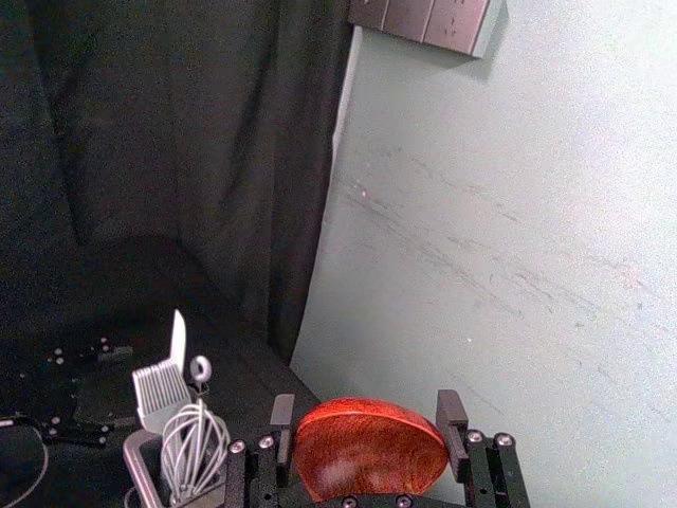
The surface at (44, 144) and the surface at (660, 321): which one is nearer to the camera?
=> The surface at (660, 321).
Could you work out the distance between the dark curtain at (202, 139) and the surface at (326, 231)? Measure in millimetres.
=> 333 mm.
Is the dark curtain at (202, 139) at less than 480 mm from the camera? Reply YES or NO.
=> NO.
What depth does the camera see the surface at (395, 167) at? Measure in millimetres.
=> 786 mm.
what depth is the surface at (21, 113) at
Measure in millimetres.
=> 619 mm.
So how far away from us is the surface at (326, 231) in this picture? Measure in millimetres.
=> 965 mm.
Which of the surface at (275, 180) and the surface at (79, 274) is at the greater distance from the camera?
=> The surface at (275, 180).
